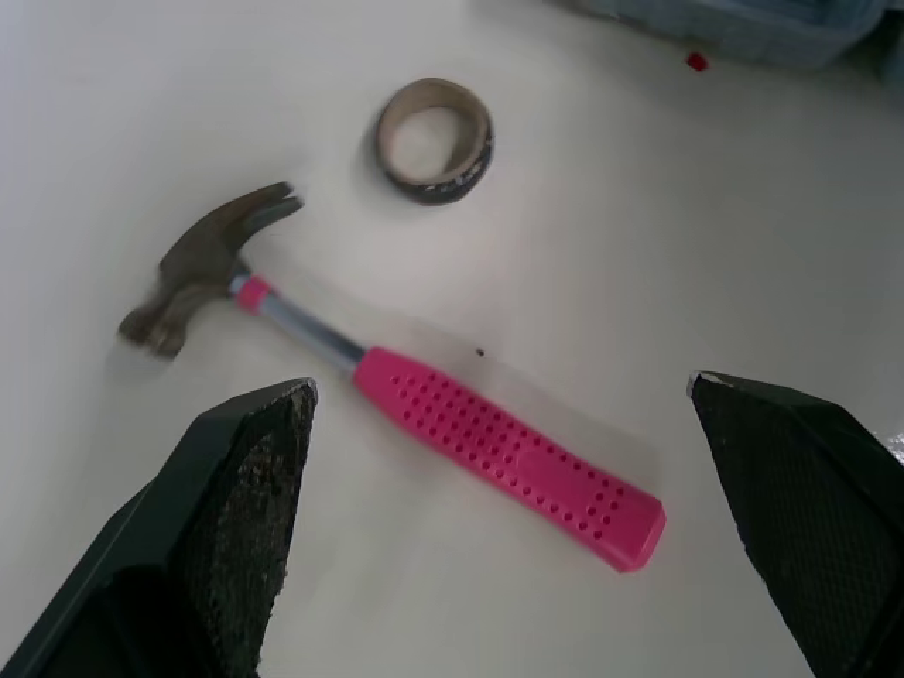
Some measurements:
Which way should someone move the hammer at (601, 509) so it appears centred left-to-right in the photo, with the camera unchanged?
Left

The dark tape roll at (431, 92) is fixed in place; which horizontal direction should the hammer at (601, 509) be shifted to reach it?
Left

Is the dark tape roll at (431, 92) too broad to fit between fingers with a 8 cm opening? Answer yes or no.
No

